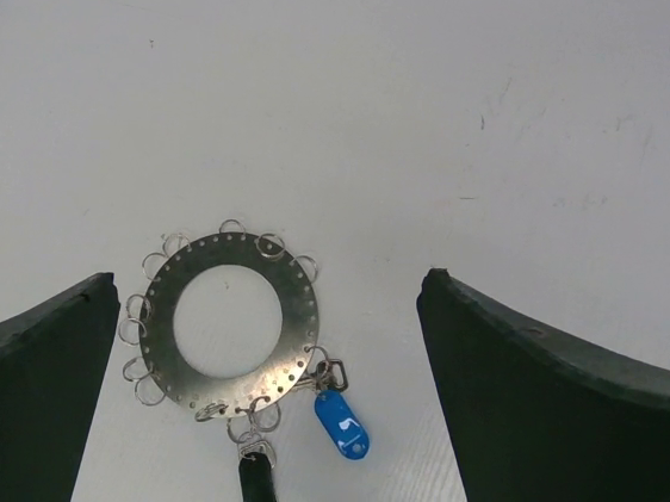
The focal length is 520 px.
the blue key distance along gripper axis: 1.1 inches
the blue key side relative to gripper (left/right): right
